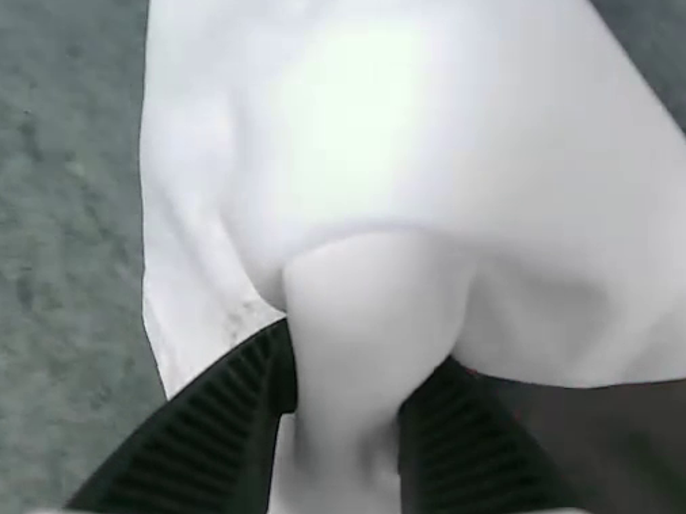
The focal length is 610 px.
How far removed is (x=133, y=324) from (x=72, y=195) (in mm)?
60

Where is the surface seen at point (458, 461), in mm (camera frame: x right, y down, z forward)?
(17, 30, 91)

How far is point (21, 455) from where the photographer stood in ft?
0.895

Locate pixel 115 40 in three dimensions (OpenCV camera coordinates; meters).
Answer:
(-0.094, -0.090, 0.255)

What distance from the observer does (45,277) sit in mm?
264

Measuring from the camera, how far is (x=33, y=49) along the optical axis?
0.827ft

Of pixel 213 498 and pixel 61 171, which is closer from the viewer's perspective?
pixel 213 498

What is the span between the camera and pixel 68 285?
0.265 m

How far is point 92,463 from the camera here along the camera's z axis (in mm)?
277

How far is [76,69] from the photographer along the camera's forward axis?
0.255 m

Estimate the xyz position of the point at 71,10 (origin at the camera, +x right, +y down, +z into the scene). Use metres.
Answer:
(-0.110, -0.100, 0.251)

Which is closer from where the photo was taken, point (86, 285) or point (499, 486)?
point (499, 486)

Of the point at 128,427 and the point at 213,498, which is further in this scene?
the point at 128,427

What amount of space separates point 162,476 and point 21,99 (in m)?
0.220

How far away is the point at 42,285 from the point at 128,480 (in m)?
0.206

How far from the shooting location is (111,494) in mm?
81

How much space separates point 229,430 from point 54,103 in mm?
208

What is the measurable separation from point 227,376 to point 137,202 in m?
0.175

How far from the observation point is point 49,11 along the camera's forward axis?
0.250m

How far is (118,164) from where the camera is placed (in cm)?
26.1

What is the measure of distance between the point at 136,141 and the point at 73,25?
0.171ft
